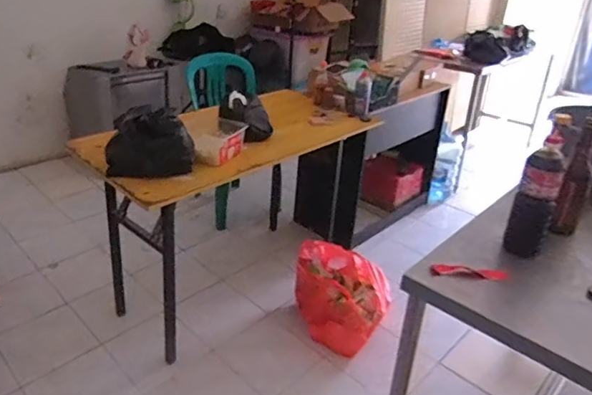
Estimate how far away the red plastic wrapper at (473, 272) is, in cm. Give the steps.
Edge pixels: (429, 269), (507, 275)
Real span ≈ 16.3 cm
Apparent span = √((507 − 429)² + (275 − 269)²) = 78 px
Focal length ≈ 480 px
Distance from the camera = focal length × real span ÷ apparent span = 480 × 16.3 ÷ 78 = 100.3 cm
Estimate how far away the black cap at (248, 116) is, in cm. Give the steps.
Edge pixels: (227, 95), (269, 137)
Real span ≈ 22.6 cm
Apparent span = √((269 − 227)² + (137 − 95)²) = 59 px
Distance from the camera = focal length × real span ÷ apparent span = 480 × 22.6 ÷ 59 = 183.9 cm
